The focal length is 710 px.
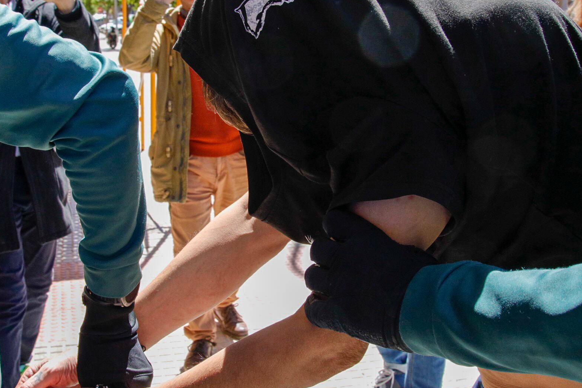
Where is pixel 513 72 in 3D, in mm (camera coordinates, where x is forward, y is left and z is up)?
(1117, -347, 191)

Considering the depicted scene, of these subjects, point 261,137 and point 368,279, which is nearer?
point 368,279

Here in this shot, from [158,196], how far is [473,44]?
3.30 meters

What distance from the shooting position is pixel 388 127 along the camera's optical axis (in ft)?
3.48

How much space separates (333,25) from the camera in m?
1.09

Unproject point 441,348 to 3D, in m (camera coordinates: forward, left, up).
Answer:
(0.96, -0.20, -0.20)

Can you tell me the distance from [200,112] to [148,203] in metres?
3.18

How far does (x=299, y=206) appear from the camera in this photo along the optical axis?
148cm

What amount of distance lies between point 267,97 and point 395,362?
2608 millimetres

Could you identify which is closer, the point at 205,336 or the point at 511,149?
the point at 511,149

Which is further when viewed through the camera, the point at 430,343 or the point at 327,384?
the point at 327,384

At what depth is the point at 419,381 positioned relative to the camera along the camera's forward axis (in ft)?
9.99

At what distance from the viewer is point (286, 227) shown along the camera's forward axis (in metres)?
1.55

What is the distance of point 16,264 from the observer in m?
3.09

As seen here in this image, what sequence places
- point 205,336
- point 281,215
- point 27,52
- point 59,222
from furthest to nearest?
point 205,336 > point 59,222 > point 281,215 > point 27,52

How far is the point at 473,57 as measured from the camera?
1.10 meters

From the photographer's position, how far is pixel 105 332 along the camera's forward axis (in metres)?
1.61

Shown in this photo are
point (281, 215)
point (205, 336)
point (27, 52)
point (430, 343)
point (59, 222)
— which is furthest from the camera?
point (205, 336)

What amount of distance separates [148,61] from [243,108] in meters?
3.27

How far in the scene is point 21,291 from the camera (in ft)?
10.2

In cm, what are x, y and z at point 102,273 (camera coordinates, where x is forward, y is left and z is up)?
(158, 43, -18)

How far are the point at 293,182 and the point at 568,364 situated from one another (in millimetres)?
704

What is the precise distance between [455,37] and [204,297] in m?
0.99
